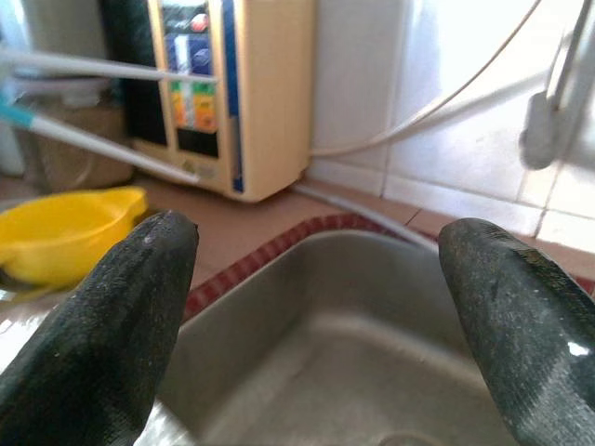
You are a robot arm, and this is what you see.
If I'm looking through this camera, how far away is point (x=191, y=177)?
462 mm
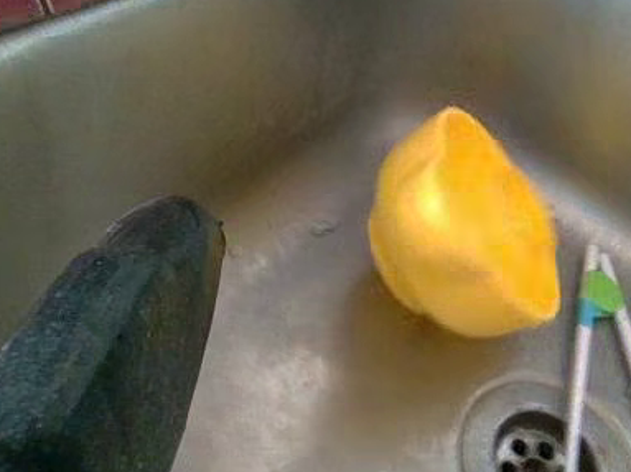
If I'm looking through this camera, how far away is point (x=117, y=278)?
72 mm
